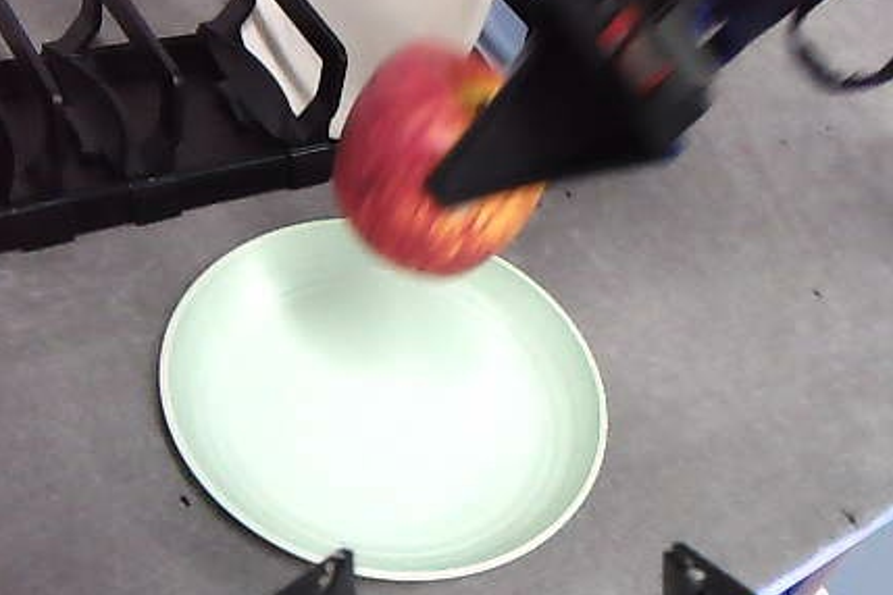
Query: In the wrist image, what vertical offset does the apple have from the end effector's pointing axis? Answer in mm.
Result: up: 54
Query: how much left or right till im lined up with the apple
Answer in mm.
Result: left: 27
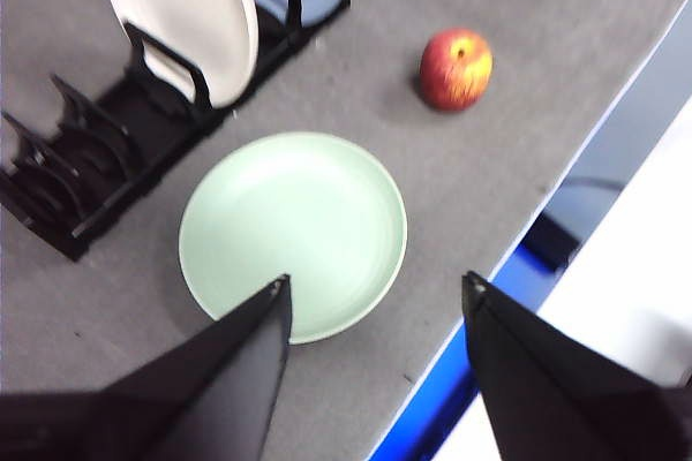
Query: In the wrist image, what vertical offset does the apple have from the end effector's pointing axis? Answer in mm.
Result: up: 11
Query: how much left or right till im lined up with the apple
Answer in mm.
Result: right: 77
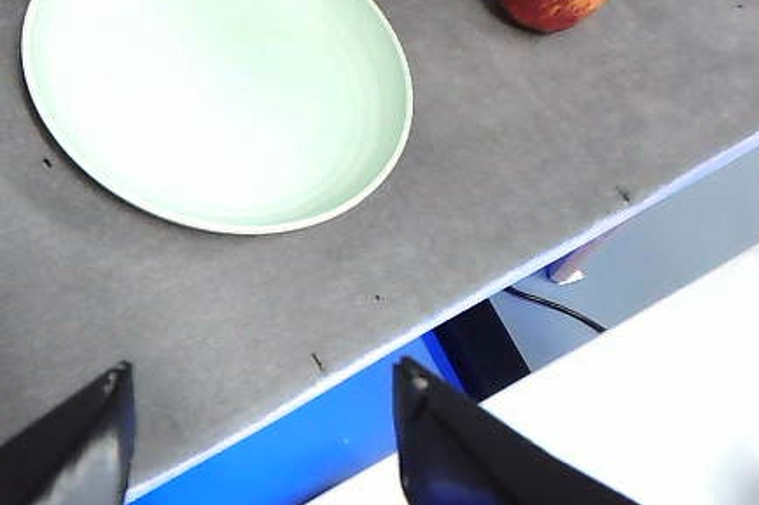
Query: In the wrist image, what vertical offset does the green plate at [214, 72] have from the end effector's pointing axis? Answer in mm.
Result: up: 1
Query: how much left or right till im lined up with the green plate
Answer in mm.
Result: left: 27
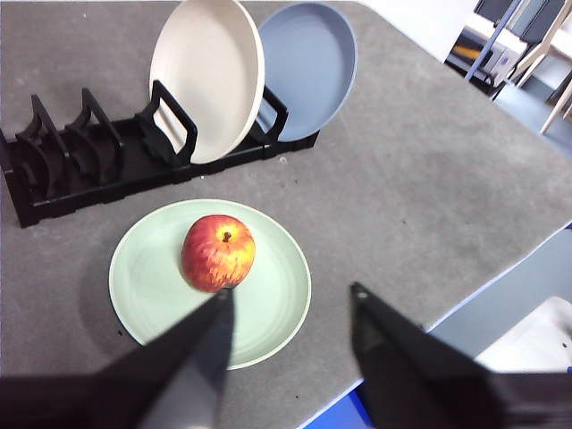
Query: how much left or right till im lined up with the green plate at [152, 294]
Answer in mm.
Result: left: 138
